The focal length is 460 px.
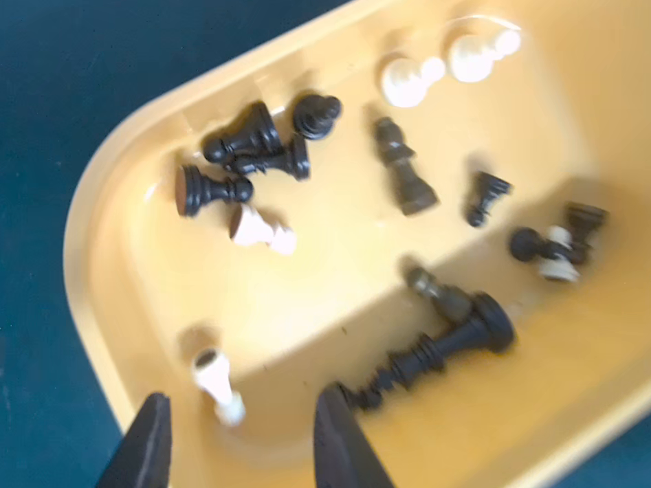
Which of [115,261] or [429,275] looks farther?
[429,275]

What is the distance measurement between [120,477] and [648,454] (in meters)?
0.292

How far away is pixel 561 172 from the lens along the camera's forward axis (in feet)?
0.818

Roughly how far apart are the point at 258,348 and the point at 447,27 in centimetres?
16.6

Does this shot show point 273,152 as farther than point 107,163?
Yes

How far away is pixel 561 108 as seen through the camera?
241mm

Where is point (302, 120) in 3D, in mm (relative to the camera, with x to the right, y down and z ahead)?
(-11, -51, 198)

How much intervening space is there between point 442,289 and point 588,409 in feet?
0.205

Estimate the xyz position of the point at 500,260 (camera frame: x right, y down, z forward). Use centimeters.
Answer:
(8.0, 0.5, 24.4)

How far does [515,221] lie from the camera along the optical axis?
0.803ft

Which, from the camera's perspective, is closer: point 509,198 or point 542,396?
point 542,396

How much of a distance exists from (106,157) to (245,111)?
77 millimetres

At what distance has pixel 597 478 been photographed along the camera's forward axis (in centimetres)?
27.7

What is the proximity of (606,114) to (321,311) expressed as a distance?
152mm

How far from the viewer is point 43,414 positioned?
188 millimetres

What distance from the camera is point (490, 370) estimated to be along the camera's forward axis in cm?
22.6

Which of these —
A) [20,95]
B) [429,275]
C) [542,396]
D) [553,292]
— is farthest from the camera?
[553,292]

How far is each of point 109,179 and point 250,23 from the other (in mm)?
103

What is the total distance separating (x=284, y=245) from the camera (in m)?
0.205

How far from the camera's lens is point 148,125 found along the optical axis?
13.0cm

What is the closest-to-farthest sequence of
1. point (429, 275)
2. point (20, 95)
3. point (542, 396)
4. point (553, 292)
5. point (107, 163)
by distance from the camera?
point (107, 163) < point (20, 95) < point (542, 396) < point (429, 275) < point (553, 292)

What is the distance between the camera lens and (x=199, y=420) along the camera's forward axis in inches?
7.86

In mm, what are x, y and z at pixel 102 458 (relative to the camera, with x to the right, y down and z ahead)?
(-96, 85, 198)
